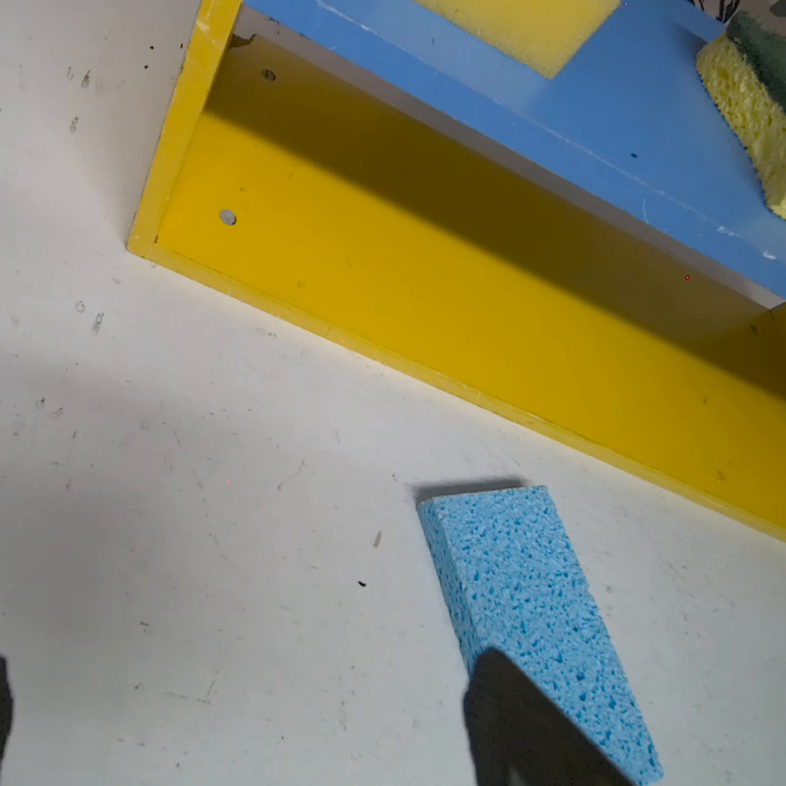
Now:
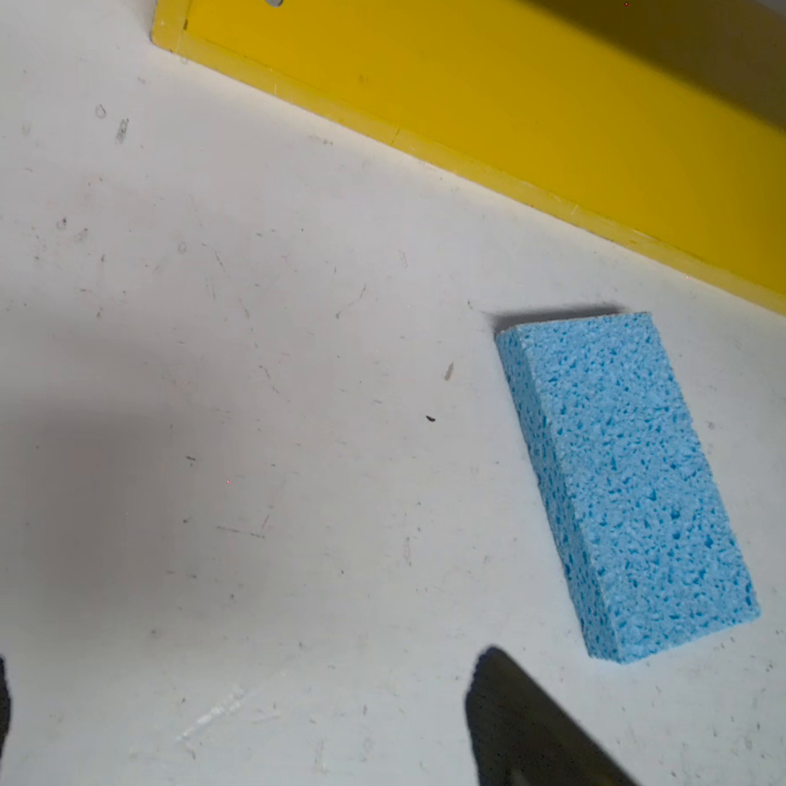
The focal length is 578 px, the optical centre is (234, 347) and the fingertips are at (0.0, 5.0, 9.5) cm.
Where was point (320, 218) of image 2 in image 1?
[265, 400]
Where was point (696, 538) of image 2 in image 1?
[600, 699]
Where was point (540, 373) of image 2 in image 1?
[454, 541]
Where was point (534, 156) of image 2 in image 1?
[443, 349]
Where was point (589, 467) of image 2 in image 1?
[502, 630]
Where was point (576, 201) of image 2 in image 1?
[479, 388]
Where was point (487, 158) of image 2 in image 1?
[404, 351]
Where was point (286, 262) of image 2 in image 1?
[235, 438]
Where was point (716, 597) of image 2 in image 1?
[622, 758]
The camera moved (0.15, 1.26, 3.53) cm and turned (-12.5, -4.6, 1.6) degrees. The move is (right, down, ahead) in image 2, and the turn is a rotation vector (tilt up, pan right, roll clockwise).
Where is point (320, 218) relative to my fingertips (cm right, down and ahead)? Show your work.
Same point in image 1: (265, 400)
Lens distortion: small, but non-square pixels can throw off triangulation
Depth by eye ≈ 23.9 cm
Right of the camera ≈ 3.5 cm
Down from the camera ≈ -5.0 cm
From the fingertips = (right, down, depth) − fingertips = (3.5, -5.0, 23.9) − (0.0, 5.0, 9.5) = (3.5, -10.0, 14.4) cm
Between the fingers? no
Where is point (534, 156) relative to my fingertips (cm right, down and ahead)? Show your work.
Same point in image 1: (443, 349)
Lens distortion: small, but non-square pixels can throw off triangulation
Depth by eye ≈ 26.7 cm
Right of the camera ≈ 13.8 cm
Down from the camera ≈ -8.3 cm
From the fingertips = (right, down, depth) − fingertips = (13.8, -8.3, 26.7) − (0.0, 5.0, 9.5) = (13.8, -13.3, 17.2) cm
Between the fingers? no
